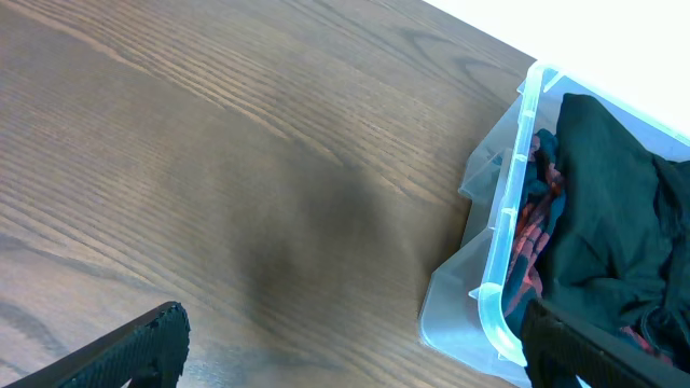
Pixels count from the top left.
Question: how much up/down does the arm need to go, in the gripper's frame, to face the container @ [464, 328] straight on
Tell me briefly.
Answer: Nudge it 5.0 inches down.

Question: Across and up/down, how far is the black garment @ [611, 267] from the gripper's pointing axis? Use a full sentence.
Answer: The gripper should go 7.4 inches to the right and 3.3 inches down.

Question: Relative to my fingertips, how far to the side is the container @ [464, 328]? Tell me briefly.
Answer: About 3.4 inches to the right, I think.

